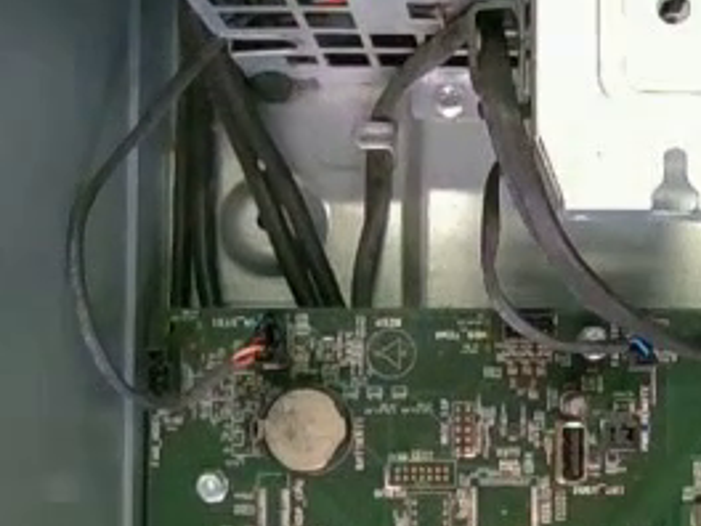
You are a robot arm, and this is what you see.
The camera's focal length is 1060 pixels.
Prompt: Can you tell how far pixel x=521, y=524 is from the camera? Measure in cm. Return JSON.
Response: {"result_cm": 25.3}

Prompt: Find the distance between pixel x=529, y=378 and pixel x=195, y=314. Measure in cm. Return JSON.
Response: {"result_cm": 8.5}

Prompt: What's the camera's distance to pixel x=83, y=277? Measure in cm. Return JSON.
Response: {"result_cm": 23.7}

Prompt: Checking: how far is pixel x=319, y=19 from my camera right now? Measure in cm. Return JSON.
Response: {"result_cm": 25.1}

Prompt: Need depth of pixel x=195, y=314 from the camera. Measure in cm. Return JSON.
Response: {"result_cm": 27.3}

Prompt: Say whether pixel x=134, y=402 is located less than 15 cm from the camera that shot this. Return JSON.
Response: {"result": false}

